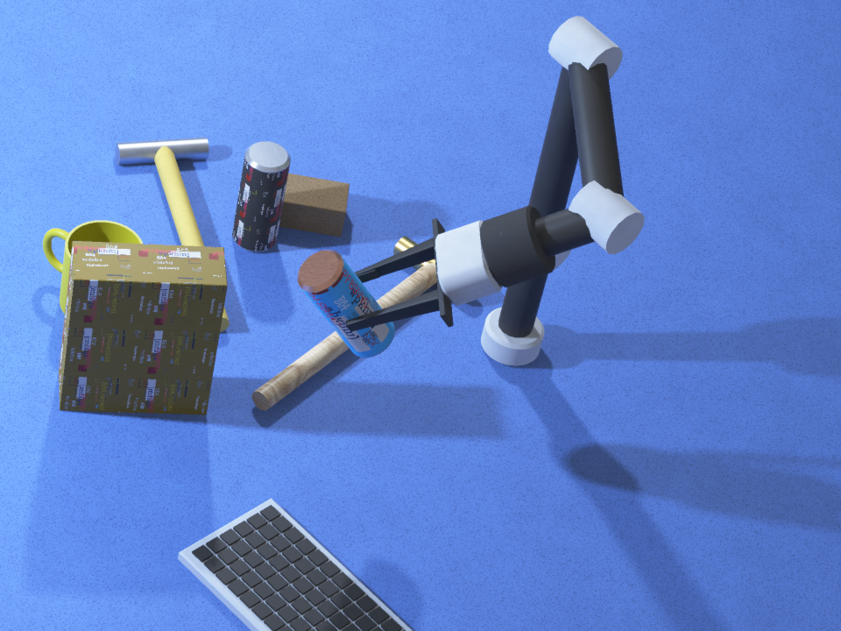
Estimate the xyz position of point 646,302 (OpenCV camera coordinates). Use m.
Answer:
(0.270, -0.015, 3.208)

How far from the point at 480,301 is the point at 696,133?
0.464m

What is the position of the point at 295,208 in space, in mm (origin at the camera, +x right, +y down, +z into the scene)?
(-148, -127, 3172)

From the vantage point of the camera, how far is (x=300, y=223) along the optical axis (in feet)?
10.460

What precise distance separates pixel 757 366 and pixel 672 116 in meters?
0.451

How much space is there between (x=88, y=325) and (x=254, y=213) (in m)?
0.341

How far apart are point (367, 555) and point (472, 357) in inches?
13.32

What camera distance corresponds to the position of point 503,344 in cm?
307.0

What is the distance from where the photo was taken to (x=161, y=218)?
317.1cm

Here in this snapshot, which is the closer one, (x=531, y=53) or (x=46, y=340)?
(x=46, y=340)

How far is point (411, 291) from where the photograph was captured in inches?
122.88

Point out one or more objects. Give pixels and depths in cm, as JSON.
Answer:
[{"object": "hammer", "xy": [172, 180], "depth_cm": 318.4}, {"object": "can", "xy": [343, 301], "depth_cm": 276.7}]

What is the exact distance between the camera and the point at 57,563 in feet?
9.099

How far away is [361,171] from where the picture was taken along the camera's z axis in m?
3.292

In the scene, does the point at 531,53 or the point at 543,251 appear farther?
the point at 531,53

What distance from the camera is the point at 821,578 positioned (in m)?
2.937

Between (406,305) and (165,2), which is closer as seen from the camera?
(406,305)

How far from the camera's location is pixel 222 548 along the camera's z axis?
2.803 meters
